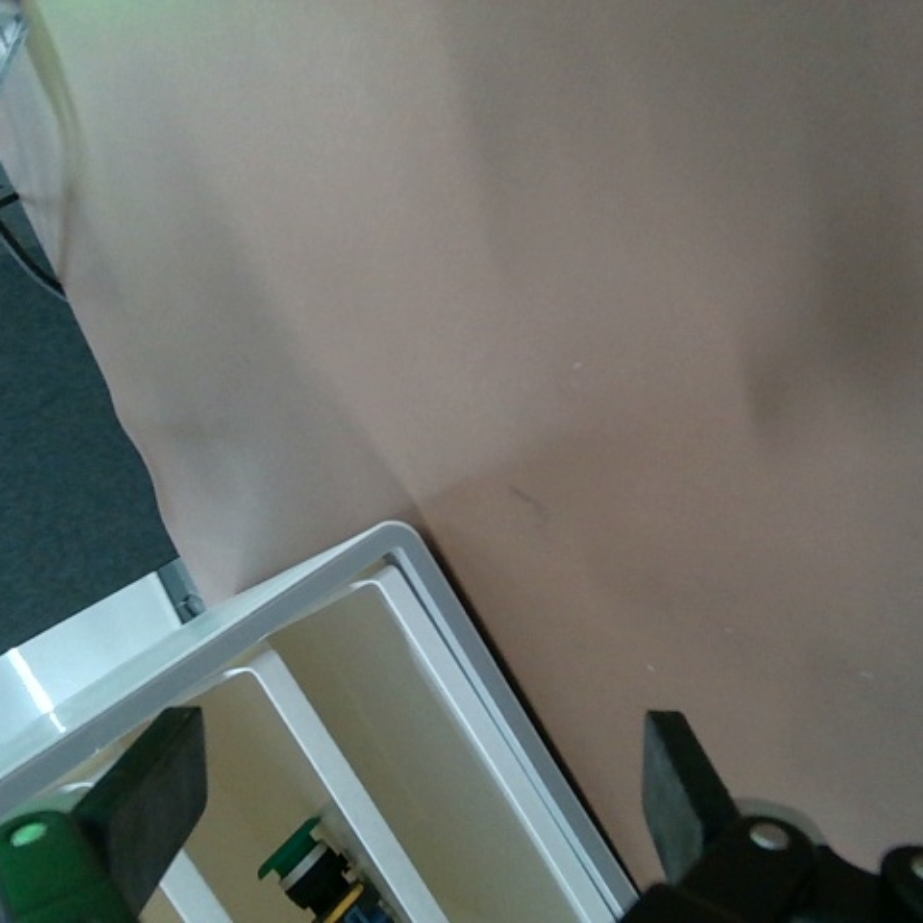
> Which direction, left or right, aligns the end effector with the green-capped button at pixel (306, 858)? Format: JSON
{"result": "left"}
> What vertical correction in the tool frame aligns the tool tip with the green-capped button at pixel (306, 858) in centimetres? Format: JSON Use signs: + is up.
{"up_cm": -15.5}
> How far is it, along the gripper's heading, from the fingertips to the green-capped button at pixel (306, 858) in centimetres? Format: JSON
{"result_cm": 20.2}
